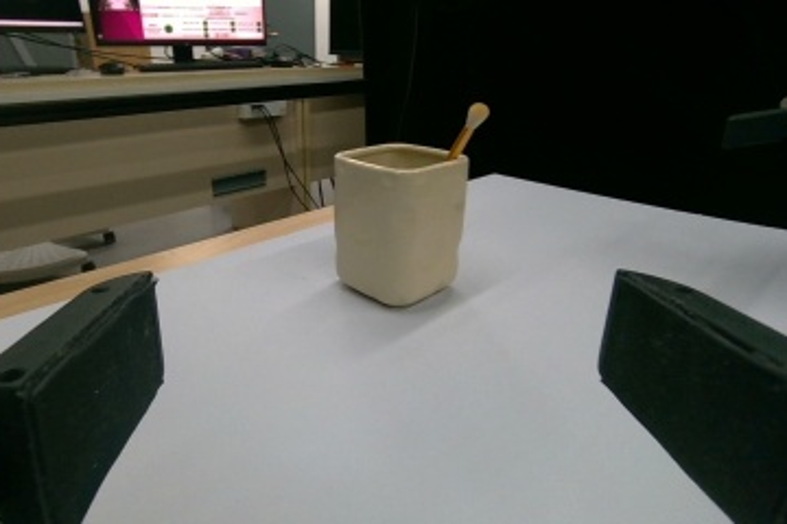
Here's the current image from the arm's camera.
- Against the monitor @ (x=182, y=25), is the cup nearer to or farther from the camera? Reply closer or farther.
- Closer.
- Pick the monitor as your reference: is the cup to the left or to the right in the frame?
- Right.
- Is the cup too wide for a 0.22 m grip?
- No.
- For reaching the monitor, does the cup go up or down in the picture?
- Up.
